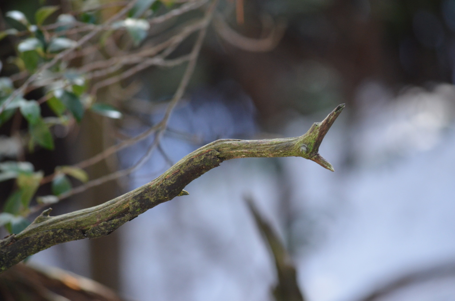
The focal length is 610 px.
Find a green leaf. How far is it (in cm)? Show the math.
Location: (29, 186)
Edge pixels: (23, 207), (33, 172)
Apparent size = √((33 - 23)² + (207 - 172)²) = 36 px
Physical size ≈ 4.5 cm
Depth = focal length × physical size / apparent size = 610 × 4.5 / 36 = 76.2 cm
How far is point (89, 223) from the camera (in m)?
0.58
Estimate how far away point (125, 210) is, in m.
0.57
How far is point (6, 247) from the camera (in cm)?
59.0
